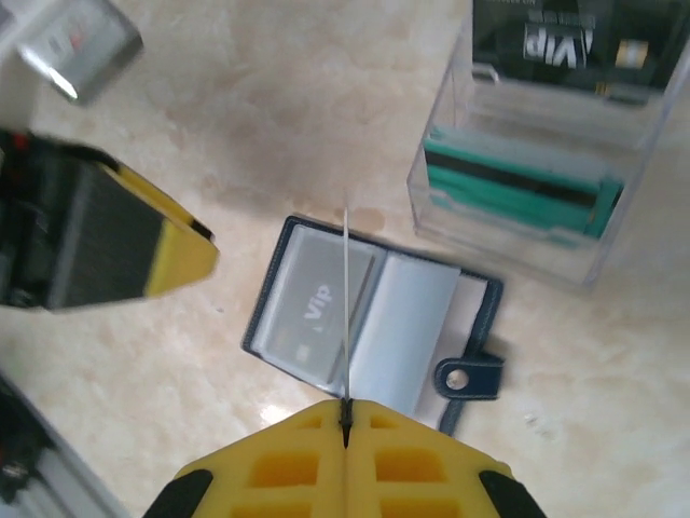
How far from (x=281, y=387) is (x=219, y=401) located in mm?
55

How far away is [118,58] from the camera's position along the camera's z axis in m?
0.183

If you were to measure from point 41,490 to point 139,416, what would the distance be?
0.433ft

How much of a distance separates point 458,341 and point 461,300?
0.024 meters

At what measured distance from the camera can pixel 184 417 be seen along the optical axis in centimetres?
32.3

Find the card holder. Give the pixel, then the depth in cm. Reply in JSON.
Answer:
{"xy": [415, 324], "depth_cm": 24.6}

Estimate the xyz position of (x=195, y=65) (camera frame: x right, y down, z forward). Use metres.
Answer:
(-0.140, -0.186, 0.394)

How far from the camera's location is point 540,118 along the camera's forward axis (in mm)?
253

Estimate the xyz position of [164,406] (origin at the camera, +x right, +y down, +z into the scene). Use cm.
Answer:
(-14.3, 11.3, 33.3)

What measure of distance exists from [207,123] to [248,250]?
0.431 feet

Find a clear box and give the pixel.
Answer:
(507, 246)

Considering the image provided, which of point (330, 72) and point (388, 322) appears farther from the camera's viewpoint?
point (330, 72)

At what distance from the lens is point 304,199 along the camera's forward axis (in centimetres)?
31.4

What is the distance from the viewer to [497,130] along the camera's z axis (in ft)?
0.862

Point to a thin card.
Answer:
(345, 269)

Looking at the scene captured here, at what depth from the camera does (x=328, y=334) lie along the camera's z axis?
0.272 metres

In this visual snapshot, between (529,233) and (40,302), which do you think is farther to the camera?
(529,233)

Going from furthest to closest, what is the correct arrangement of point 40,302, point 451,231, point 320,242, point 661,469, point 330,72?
1. point 330,72
2. point 320,242
3. point 451,231
4. point 661,469
5. point 40,302

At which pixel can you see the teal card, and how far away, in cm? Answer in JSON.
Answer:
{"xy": [518, 189], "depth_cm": 21.1}

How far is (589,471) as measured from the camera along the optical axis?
8.32 inches

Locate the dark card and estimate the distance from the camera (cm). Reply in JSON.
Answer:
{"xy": [571, 43], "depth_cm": 19.8}

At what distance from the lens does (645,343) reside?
0.211 meters
